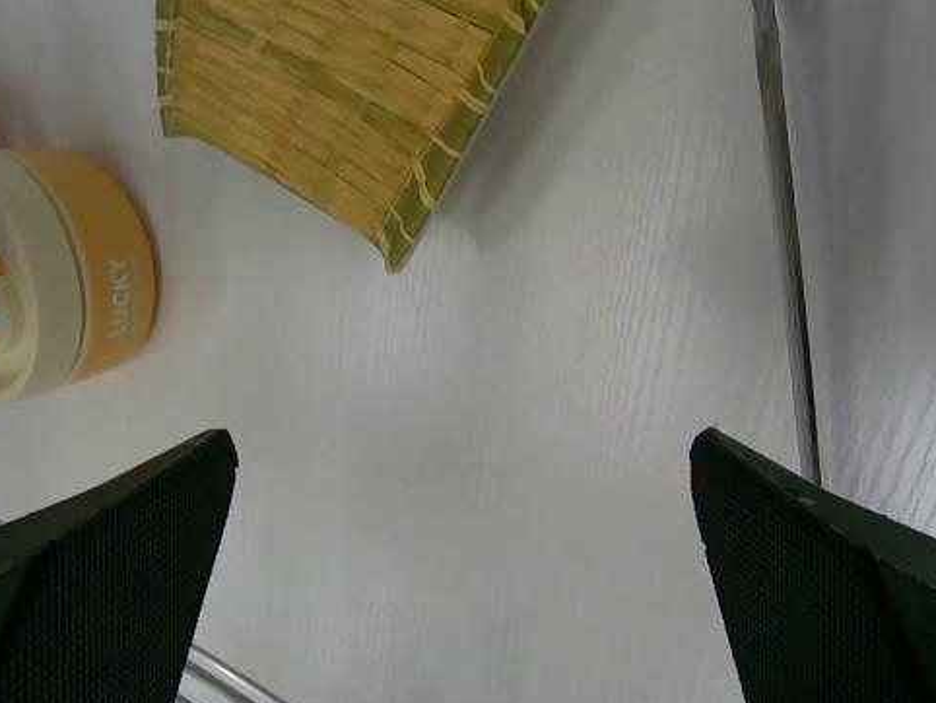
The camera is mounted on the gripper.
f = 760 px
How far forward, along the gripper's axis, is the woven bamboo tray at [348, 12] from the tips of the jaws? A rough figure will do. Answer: 18 cm
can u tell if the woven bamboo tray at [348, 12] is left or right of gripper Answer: left
